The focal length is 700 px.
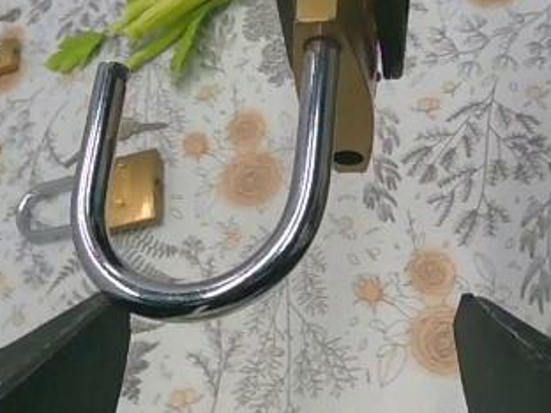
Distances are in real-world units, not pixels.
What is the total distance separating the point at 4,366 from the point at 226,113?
1.374ft

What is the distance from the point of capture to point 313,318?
418 mm

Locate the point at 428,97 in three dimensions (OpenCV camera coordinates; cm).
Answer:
(10.3, -7.3, 46.4)

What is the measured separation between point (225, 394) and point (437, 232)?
0.528 feet

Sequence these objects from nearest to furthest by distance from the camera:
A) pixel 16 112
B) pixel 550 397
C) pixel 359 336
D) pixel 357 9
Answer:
pixel 550 397 < pixel 357 9 < pixel 359 336 < pixel 16 112

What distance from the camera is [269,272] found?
0.429 feet

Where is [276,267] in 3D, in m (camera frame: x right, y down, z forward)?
(0.000, 0.012, 0.131)

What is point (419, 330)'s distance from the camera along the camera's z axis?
39.5cm

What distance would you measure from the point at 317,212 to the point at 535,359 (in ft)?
0.165

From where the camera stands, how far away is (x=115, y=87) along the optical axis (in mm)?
161

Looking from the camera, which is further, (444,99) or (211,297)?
(444,99)

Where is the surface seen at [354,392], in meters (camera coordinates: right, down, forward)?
(0.045, 0.106, 0.390)

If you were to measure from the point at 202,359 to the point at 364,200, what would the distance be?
0.143m

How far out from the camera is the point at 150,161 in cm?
49.2

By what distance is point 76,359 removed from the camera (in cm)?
11.6

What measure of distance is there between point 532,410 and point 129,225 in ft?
1.325

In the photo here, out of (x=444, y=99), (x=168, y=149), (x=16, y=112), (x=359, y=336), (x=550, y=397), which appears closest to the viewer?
(x=550, y=397)

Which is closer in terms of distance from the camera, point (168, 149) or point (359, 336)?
point (359, 336)

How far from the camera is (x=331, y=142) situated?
0.142 metres

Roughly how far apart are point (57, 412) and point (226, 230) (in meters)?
0.357

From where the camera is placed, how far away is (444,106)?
0.457 metres

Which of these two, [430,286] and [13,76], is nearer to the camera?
[430,286]

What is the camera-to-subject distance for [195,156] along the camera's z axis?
0.500 meters
